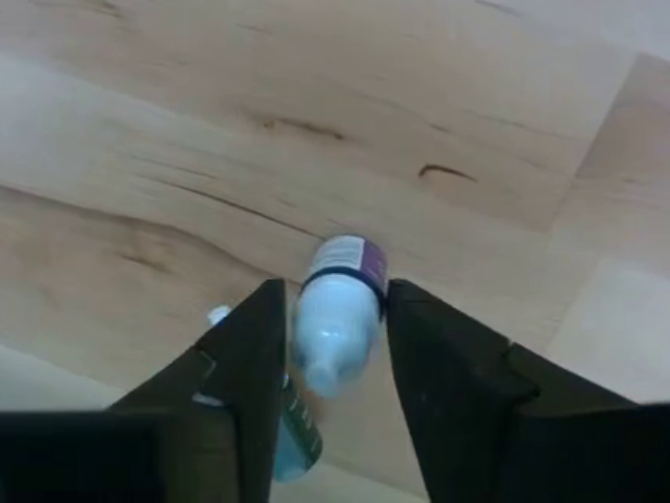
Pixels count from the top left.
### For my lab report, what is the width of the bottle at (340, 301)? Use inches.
It's about 0.7 in across.

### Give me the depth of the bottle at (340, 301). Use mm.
The depth is 97 mm.

